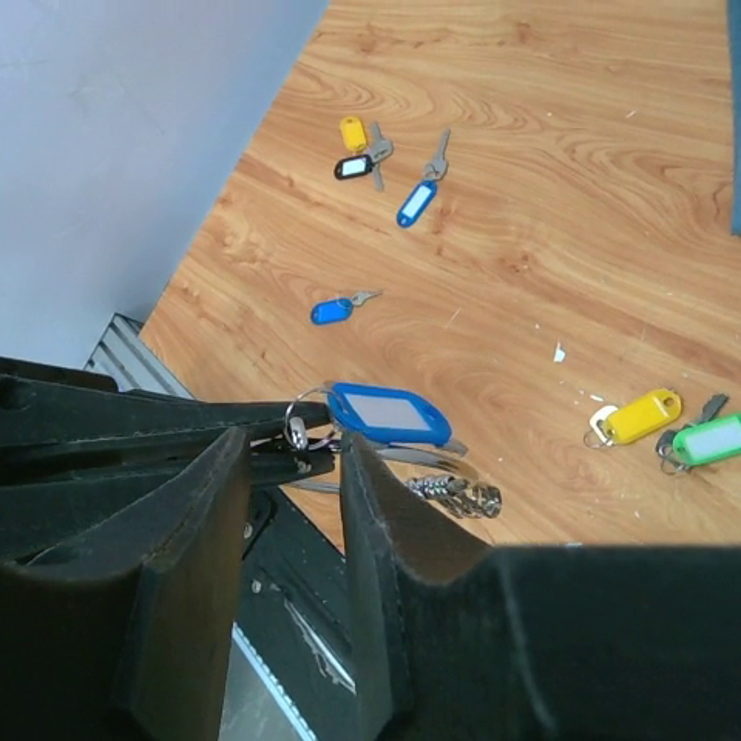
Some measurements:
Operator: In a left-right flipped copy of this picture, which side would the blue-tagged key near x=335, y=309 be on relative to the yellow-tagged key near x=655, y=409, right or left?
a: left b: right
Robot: b
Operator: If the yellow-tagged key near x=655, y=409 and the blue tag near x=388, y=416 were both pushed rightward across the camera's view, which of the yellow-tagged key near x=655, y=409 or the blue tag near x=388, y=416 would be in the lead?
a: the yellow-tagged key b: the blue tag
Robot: a
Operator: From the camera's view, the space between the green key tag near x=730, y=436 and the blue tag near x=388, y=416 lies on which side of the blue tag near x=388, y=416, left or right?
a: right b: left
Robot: a
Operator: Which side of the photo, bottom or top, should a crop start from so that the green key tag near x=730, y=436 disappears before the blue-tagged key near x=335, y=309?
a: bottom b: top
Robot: a
